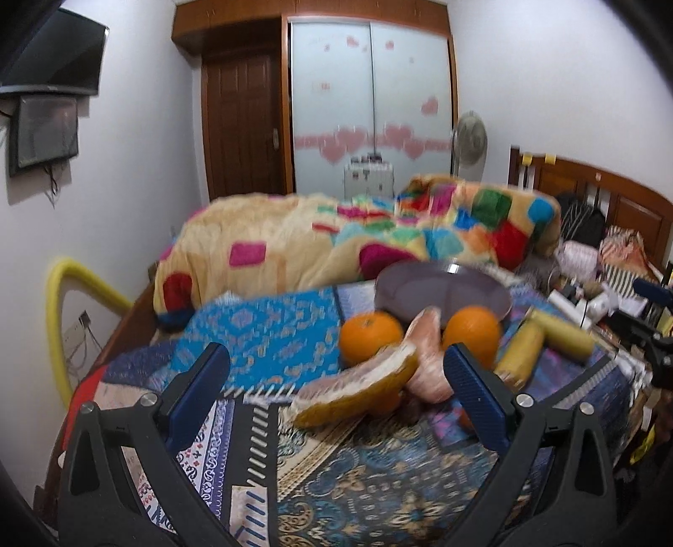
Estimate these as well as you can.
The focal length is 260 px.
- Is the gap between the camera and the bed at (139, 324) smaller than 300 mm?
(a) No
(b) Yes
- a
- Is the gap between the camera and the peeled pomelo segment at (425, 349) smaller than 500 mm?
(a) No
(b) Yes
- b
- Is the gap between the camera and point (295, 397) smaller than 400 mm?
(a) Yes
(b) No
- a
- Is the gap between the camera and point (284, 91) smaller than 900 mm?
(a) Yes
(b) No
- b
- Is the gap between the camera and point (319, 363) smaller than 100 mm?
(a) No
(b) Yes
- a
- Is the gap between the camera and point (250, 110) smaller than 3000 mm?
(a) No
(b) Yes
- b
